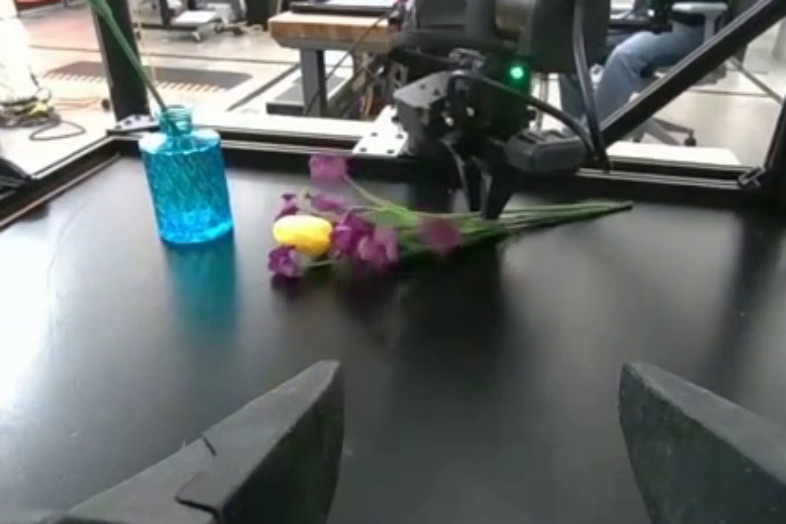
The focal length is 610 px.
Side to side, the width of the blue vase near 182,154 is about 6 centimetres.
The real-world length of the blue vase near 182,154 comes to approximately 11 centimetres.
